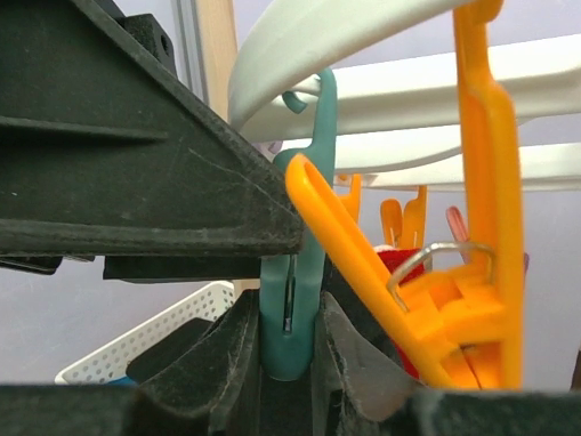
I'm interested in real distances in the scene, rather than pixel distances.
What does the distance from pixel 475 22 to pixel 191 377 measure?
7.2cm

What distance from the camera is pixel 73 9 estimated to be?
114 mm

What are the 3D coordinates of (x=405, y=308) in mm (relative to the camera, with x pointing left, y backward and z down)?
(-24, -104, 19)

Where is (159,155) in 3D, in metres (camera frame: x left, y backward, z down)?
(0.028, -0.106, -0.013)

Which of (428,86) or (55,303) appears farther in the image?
(55,303)

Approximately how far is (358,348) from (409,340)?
13 millimetres

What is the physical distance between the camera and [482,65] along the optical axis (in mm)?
79

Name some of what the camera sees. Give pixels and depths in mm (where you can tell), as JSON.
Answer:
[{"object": "orange clip", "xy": [476, 295]}, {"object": "white perforated basket", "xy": [155, 329], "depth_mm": 720}, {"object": "teal clip", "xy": [295, 307], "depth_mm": 121}]

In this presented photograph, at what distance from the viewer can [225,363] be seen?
88 mm

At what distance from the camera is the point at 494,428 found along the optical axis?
3.1 centimetres

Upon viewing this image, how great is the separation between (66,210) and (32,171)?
0.01 metres

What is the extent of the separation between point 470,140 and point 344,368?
45 millimetres

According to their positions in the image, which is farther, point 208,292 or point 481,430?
point 208,292

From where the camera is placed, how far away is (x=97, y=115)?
0.358 ft

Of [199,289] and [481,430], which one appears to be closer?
[481,430]

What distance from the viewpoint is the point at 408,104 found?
12.0 cm

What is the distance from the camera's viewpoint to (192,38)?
72.2 centimetres

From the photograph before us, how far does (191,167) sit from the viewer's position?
0.11 meters
